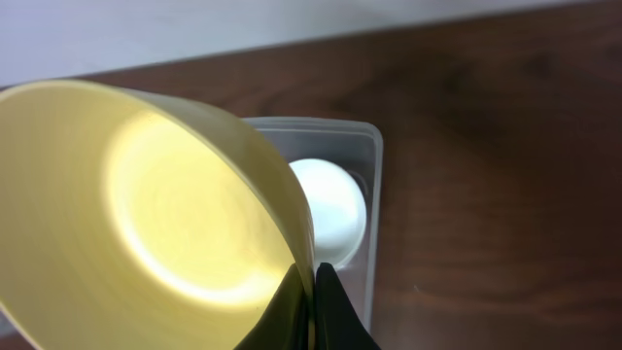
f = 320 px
Quick one: depth of the container near 321,130? Use mm. Number only.
397
Give me the depth of point 363,91. Use mm. Number only.
396
Report the depth value at point 134,38. Use mm. Number only.
458
Which is further into the scene, the yellow bowl near 146,214 or point 538,219?
point 538,219
Point 103,191 and point 72,75: how much farther off is the second one? Use mm. Number only.
406
